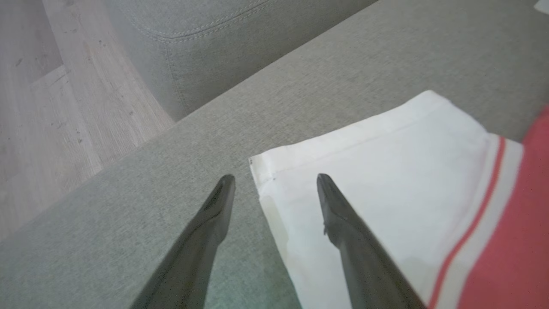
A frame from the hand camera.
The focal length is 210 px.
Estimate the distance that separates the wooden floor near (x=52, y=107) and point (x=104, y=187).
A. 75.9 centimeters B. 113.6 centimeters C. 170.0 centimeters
A

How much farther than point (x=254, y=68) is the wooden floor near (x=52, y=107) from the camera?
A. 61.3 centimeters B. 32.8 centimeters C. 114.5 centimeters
B

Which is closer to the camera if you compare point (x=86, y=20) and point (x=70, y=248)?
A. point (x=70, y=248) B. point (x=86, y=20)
A

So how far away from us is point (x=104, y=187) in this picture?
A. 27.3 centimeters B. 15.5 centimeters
B

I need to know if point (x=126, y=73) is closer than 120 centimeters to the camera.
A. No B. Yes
B

